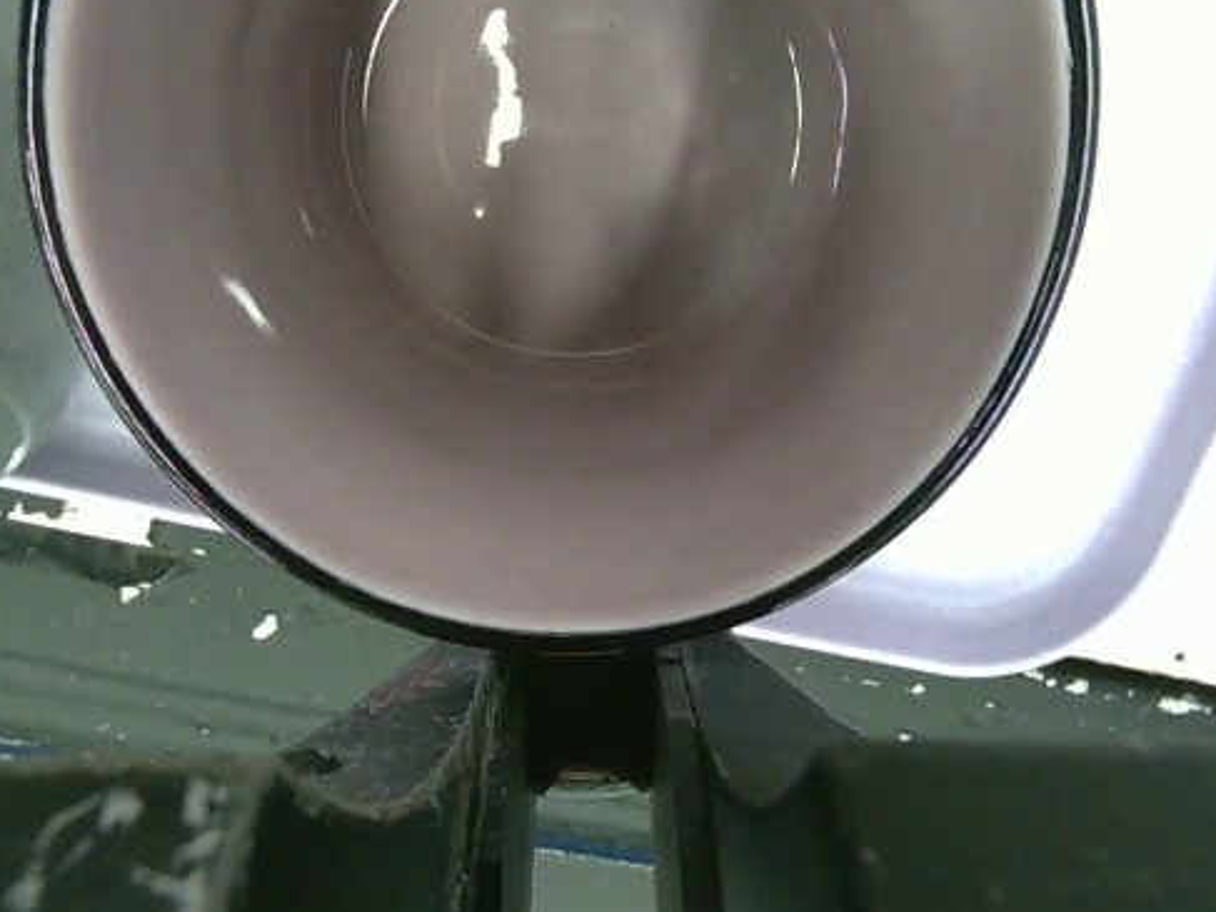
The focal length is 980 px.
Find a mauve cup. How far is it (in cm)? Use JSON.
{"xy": [565, 236], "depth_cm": 14.8}
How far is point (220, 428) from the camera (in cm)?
10.1
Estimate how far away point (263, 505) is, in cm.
9.9
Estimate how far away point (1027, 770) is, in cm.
3.5
